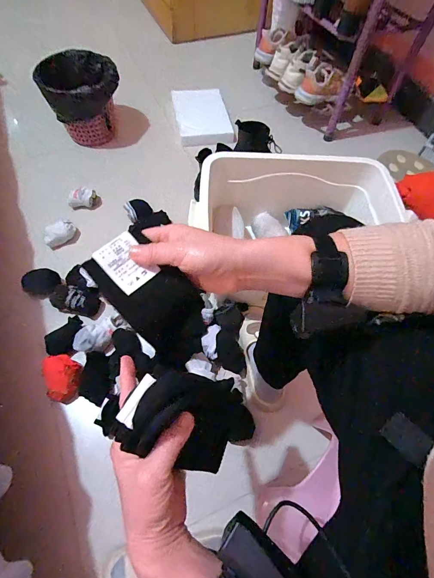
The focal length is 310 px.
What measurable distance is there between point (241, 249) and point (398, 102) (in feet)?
4.35

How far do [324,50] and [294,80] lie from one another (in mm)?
329

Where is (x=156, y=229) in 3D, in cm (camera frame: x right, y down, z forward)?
(-6.5, -6.3, 33.6)

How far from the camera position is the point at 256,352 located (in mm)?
687

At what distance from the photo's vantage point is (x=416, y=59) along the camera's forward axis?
3.825 ft

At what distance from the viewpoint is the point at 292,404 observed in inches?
28.77

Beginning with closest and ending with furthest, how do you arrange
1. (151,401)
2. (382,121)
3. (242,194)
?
(151,401)
(242,194)
(382,121)

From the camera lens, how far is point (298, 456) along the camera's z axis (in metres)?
0.69

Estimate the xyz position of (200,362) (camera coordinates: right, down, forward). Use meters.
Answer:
(-0.038, 0.165, 0.700)

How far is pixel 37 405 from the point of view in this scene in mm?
701

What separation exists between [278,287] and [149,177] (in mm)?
913

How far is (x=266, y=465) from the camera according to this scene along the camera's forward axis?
67.6 cm

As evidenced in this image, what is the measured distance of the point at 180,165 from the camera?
3.817 ft

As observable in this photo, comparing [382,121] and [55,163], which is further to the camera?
[382,121]

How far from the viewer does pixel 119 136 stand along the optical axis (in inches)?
45.23

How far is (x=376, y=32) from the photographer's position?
102.9cm

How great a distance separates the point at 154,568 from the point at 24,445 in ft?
1.63

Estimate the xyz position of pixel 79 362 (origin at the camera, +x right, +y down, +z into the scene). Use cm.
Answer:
(-32.6, 17.4, 74.2)

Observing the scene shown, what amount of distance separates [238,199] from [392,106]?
0.85 metres

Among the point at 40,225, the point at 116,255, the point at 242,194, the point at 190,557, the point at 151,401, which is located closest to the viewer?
the point at 190,557

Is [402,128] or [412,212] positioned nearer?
[412,212]

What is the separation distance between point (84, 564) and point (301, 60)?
156.9 centimetres
